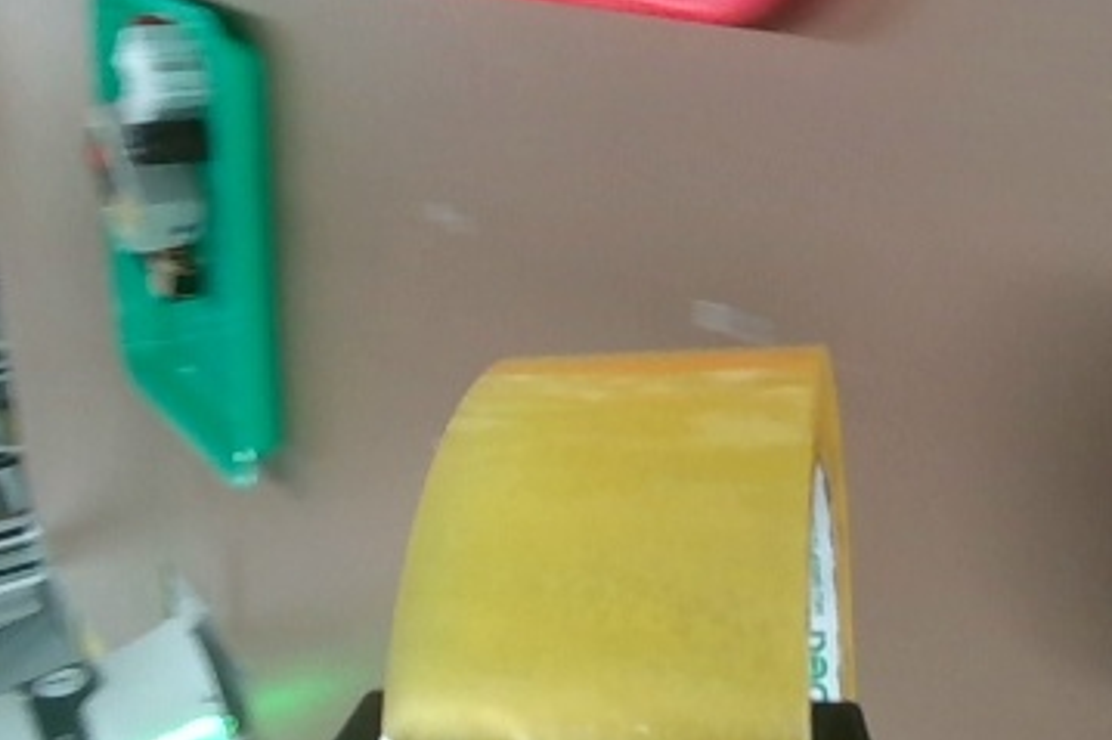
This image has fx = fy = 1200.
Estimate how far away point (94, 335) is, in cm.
118.7
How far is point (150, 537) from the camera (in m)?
1.179
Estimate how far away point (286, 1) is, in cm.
70.5
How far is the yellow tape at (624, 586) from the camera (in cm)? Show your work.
Physical span ≈ 4.5 cm
Opposite edges: (385, 707), (806, 707)
Span in pixels = 806 − 385 = 421 px
Depth = focal length × physical span ÷ span in pixels = 1200 × 4.5 ÷ 421 = 12.8 cm
